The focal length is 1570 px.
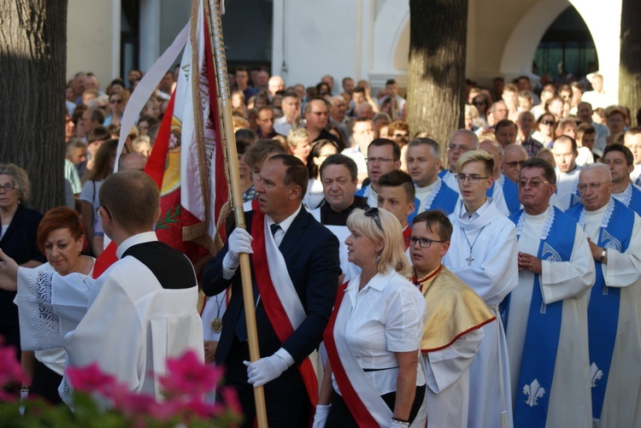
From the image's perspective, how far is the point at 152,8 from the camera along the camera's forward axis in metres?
36.2

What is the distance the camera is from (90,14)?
32.1 meters

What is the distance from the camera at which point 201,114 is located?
8.64m

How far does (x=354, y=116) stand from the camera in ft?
78.5

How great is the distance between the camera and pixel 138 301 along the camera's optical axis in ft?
19.2

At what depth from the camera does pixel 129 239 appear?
6.07 meters

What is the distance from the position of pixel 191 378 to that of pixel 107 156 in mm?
9842

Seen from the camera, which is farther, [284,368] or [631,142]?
[631,142]

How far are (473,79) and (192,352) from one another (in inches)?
1478

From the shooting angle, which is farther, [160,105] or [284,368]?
[160,105]

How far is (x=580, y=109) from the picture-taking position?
2178cm

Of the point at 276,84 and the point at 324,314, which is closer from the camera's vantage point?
the point at 324,314

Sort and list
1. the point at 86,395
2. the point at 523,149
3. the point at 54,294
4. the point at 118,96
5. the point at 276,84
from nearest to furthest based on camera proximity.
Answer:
the point at 86,395 < the point at 54,294 < the point at 523,149 < the point at 118,96 < the point at 276,84

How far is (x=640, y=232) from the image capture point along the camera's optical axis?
11.4m

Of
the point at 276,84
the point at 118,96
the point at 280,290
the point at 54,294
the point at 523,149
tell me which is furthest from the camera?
the point at 276,84

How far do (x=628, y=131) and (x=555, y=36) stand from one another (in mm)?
36250

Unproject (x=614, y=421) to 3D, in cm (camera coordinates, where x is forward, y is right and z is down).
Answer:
(1180, 222, 156)

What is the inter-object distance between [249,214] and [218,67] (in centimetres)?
79

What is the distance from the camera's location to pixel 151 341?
5.95 m

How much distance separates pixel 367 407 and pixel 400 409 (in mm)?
240

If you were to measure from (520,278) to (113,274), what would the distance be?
5.29 m

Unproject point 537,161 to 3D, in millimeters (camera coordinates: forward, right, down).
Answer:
(10557, 1459, -351)

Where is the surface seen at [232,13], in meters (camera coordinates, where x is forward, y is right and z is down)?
(41.93, -2.34, -5.37)
